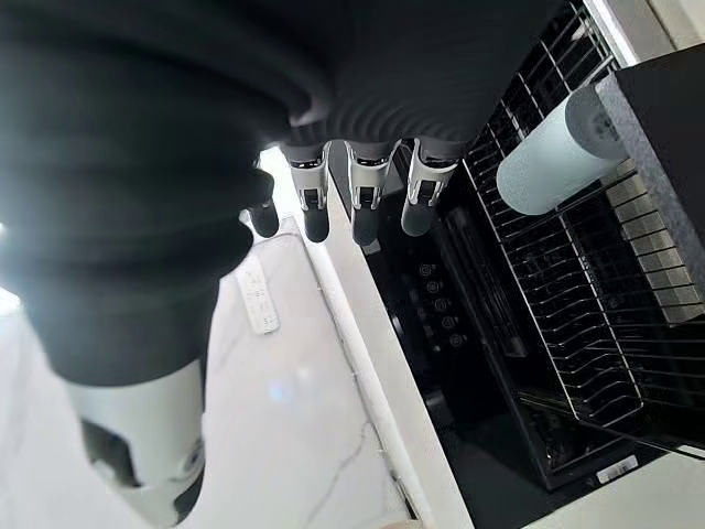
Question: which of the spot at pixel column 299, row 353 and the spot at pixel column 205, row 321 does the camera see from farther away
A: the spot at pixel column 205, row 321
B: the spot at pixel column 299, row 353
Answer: B: the spot at pixel column 299, row 353

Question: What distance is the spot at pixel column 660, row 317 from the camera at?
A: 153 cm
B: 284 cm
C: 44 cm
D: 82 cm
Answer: C: 44 cm

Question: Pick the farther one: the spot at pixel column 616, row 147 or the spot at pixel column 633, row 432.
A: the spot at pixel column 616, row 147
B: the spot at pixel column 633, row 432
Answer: B: the spot at pixel column 633, row 432

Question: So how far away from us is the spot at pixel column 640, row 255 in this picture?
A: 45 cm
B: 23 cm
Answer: A: 45 cm

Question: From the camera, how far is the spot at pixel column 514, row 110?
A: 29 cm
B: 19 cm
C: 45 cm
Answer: C: 45 cm

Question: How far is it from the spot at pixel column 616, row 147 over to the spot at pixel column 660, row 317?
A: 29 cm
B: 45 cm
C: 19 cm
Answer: A: 29 cm

